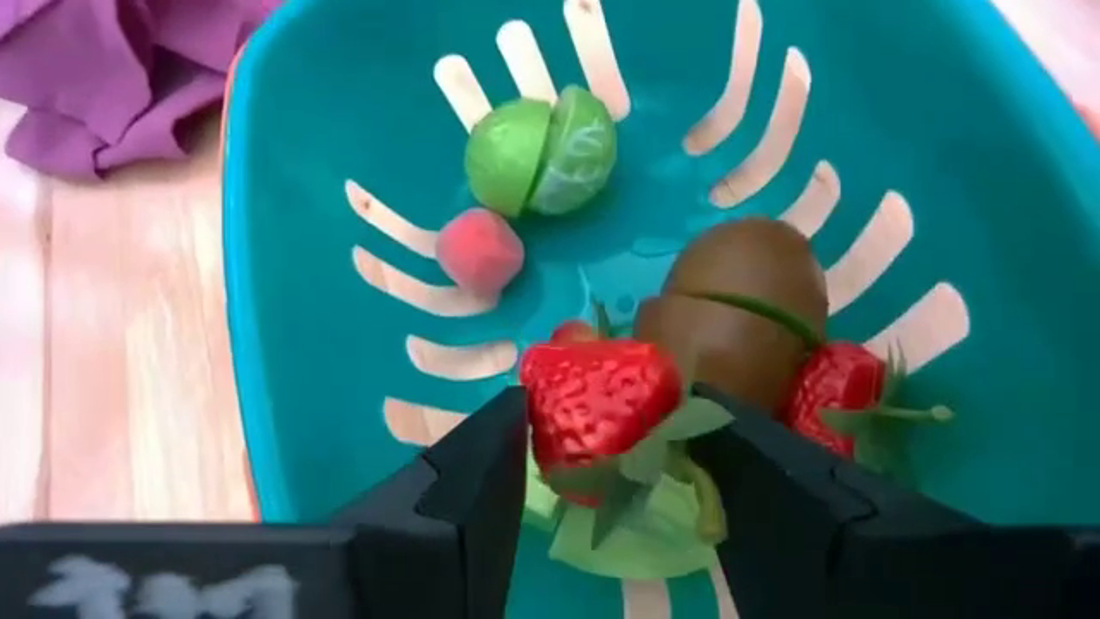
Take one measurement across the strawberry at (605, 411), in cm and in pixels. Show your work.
Real span: about 2.3 cm
Opposite edges: (593, 341), (614, 458)
Apparent span = sqrt((614 - 593)^2 + (458 - 341)^2) = 119 px
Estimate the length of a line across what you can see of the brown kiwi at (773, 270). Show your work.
Real span: about 3.9 cm
Opposite edges: (685, 249), (823, 283)
Apparent span = sqrt((823 - 685)^2 + (283 - 249)^2) = 142 px
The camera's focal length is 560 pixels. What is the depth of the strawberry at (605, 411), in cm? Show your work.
Distance = focal length * real span / apparent span = 560 * 2.3 / 119 = 10.8 cm
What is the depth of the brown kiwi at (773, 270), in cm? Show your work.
Distance = focal length * real span / apparent span = 560 * 3.9 / 142 = 15.4 cm
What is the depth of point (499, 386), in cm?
20.6
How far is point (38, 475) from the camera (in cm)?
26.1
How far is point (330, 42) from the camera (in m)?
0.175
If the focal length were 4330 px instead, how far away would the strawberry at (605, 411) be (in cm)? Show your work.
Distance = focal length * real span / apparent span = 4330 * 2.3 / 119 = 83.7 cm
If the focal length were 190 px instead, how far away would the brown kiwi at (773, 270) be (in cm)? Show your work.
Distance = focal length * real span / apparent span = 190 * 3.9 / 142 = 5.2 cm
